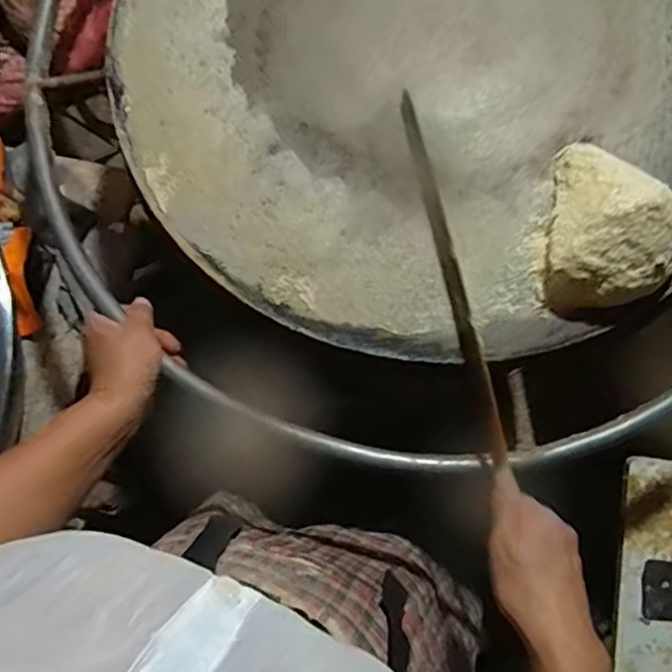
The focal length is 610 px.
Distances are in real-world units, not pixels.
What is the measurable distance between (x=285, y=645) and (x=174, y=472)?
2.157ft

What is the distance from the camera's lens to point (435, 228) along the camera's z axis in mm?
538

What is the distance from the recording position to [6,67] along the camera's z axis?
782 millimetres

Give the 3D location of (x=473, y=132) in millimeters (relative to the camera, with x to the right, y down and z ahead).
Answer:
(128, -187, 561)

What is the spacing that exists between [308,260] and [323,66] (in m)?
0.190

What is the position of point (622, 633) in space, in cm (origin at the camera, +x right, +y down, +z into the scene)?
(29.9, 31.1, 60.8)

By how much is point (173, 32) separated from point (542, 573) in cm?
58.0

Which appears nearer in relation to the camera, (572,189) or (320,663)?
(320,663)

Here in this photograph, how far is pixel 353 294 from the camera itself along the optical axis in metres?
0.541

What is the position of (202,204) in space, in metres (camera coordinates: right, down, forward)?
(-0.119, -0.118, 0.570)

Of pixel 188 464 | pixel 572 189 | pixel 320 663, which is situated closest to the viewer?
pixel 320 663

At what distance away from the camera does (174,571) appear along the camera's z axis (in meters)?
0.267

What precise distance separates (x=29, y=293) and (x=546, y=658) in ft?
2.277

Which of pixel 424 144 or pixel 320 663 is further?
pixel 424 144

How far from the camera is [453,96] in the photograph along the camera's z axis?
56.9cm

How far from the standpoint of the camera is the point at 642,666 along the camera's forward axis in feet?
1.990

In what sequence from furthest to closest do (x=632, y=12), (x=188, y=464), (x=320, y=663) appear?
(x=188, y=464), (x=632, y=12), (x=320, y=663)

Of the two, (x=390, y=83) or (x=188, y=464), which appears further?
(x=188, y=464)

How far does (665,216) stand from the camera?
0.468 metres

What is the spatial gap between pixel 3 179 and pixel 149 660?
751mm

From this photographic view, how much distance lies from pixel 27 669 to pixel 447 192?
1.511 ft

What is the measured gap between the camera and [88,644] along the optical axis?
0.226m

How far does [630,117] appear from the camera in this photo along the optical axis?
0.551 meters
